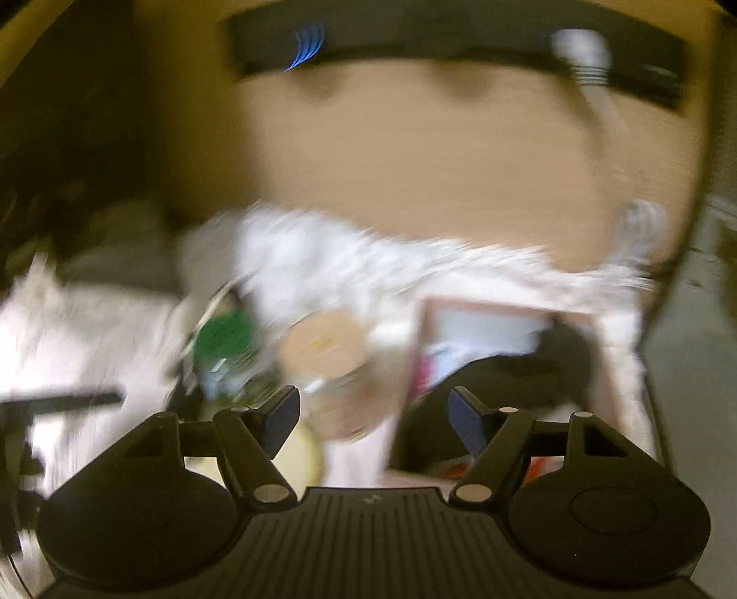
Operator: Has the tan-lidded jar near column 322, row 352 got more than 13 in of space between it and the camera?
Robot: No.
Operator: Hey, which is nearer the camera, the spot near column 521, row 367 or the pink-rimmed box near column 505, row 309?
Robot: spot near column 521, row 367
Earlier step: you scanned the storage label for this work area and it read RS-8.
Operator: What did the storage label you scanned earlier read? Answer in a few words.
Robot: It read RS-8
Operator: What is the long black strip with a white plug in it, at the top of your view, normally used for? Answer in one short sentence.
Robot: It is used to supply electricity to plugged-in devices.
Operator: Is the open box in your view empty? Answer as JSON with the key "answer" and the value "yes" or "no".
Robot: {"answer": "no"}
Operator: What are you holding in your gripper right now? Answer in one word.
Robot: Nothing
